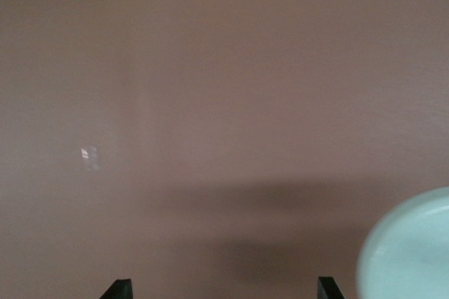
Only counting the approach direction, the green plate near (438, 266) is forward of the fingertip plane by 10.1 cm.
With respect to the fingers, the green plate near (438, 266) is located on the right.
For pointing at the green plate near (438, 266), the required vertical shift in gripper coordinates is down.
